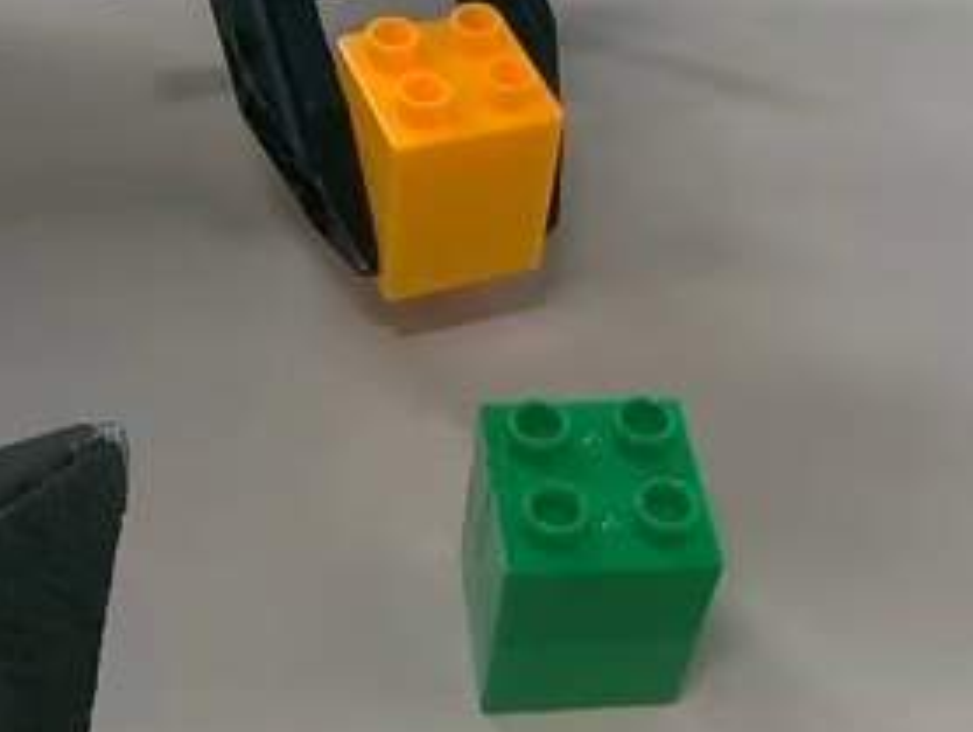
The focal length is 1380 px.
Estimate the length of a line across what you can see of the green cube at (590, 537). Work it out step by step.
Real size ≈ 4.8 cm
Edges: (586, 402), (596, 707)
Size in pixels = √((596 - 586)² + (707 - 402)²) = 305 px
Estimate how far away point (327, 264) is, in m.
0.281
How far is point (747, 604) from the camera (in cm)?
23.1
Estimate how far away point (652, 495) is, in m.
0.197
